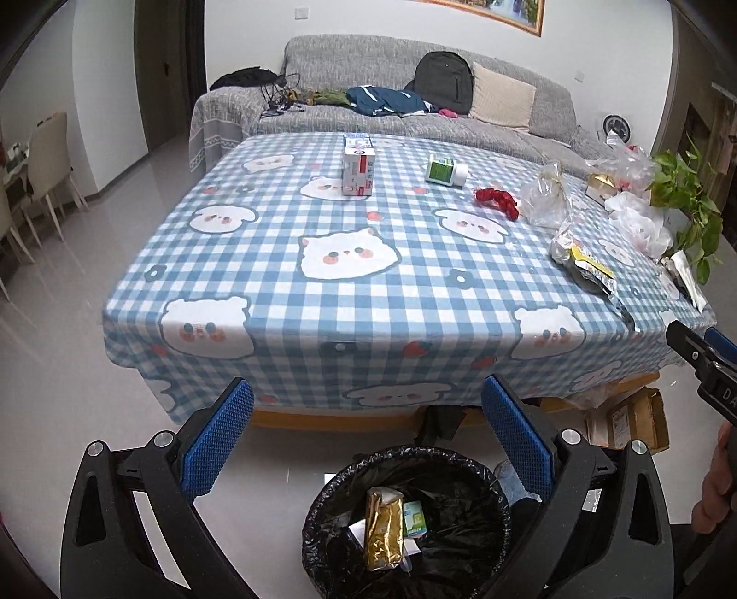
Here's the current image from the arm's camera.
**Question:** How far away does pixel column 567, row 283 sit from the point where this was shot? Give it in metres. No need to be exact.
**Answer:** 0.30 m.

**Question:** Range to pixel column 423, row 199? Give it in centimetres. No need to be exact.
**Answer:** Somewhere near 40 cm.

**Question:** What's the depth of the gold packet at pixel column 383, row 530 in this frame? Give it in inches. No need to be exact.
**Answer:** 16 in, roughly.

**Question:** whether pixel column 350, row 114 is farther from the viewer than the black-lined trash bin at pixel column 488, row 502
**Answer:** Yep.

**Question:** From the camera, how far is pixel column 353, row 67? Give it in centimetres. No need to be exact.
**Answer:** 120 cm or so.

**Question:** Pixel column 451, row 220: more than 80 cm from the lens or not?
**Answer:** Nope.

